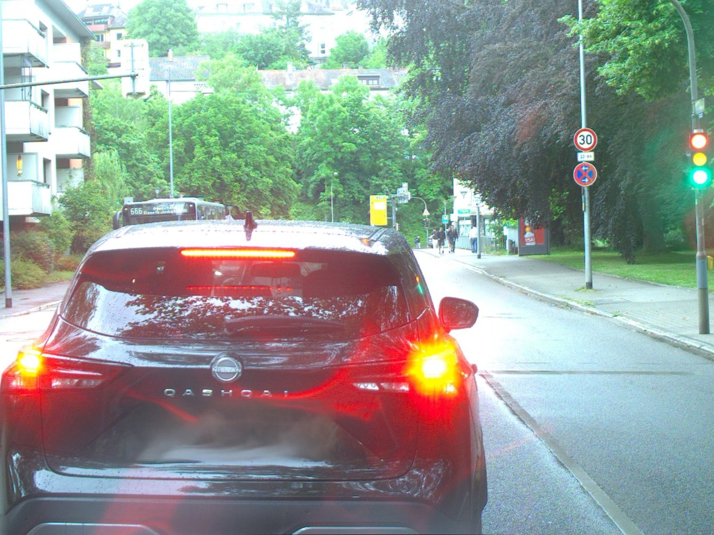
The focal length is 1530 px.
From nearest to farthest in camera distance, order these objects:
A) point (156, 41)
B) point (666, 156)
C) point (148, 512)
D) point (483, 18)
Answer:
1. point (148, 512)
2. point (156, 41)
3. point (666, 156)
4. point (483, 18)

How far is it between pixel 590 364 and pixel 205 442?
14.2 m

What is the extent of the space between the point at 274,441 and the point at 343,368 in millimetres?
336

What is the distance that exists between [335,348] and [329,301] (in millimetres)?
252

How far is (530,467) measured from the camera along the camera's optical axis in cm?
1054

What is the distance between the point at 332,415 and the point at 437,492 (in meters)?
0.45

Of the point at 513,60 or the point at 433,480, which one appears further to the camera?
the point at 513,60

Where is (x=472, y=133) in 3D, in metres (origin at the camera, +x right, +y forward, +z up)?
(4.50, 59.53, 5.19)

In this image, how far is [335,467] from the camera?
5196 millimetres

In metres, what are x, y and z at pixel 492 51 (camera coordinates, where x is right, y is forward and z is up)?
(5.06, 57.15, 8.03)

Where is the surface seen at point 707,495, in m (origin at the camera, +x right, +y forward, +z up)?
(2.13, 9.27, -1.38)

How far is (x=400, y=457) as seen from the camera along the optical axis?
16.9 feet

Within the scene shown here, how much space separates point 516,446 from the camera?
11.6m

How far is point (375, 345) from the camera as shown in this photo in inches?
208

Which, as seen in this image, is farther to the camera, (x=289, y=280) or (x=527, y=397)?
(x=527, y=397)

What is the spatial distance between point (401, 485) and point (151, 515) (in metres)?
0.86

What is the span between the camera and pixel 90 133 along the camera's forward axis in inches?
2584

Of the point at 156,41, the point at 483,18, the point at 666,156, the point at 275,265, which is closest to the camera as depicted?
the point at 275,265

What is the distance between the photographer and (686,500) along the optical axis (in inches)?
362

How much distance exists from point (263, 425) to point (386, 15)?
196 feet

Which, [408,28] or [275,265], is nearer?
[275,265]

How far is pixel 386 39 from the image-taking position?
6382 cm

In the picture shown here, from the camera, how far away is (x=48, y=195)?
53.0 metres
